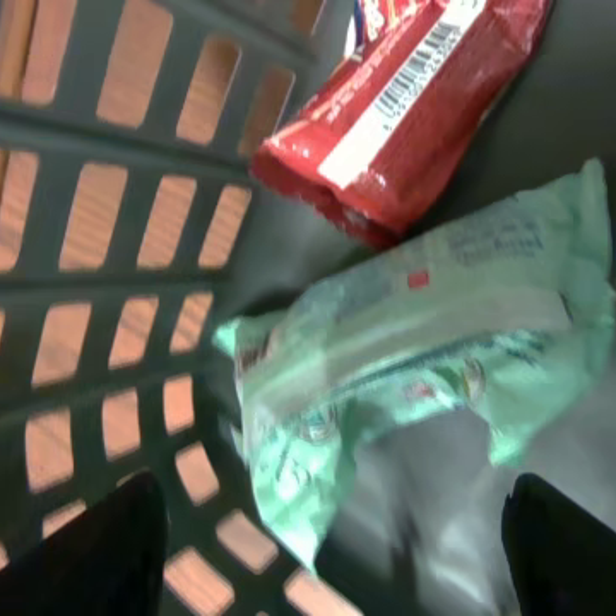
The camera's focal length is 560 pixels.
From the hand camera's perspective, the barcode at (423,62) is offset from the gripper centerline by 6.7 cm up.
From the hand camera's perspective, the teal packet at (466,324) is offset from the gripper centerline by 1.5 cm up.
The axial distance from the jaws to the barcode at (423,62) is 7.8 cm.
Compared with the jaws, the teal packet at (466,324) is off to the right.
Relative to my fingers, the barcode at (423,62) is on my right.
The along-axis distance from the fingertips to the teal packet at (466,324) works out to 3.9 cm.
